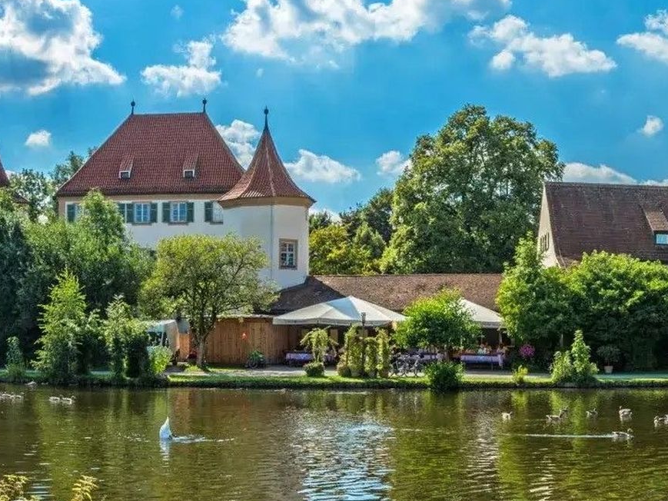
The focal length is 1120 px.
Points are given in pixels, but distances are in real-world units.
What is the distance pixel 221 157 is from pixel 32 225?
14.6m

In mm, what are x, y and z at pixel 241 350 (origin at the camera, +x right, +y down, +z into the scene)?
(-3935, 4287, 47748)

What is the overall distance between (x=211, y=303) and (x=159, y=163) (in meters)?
19.1

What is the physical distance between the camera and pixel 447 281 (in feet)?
169

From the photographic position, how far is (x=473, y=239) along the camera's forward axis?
60291 mm

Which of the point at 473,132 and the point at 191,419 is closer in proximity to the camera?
the point at 191,419

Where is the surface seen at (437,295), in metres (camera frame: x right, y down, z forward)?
(4.34, 1.88, 46.53)

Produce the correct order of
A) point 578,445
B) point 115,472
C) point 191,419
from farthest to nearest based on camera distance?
point 191,419, point 578,445, point 115,472

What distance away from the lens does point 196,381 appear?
39673mm

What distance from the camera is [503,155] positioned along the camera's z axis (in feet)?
200

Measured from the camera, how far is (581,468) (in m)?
20.6

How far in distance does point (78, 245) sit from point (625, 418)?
27.8 metres

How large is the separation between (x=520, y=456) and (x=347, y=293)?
30.2 meters

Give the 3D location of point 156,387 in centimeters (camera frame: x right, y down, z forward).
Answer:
(-622, 481, 3925)

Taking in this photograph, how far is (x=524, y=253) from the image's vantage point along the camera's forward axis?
149 ft

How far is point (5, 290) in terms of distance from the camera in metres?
47.4

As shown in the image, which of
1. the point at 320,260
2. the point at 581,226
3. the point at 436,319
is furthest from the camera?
the point at 320,260

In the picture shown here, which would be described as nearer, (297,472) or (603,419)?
(297,472)

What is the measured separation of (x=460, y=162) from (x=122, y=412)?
1331 inches

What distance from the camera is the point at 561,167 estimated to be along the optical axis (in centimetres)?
6316

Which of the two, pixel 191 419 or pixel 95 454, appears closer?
pixel 95 454

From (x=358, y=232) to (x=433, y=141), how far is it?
14972 millimetres

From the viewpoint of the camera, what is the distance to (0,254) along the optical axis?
4798cm
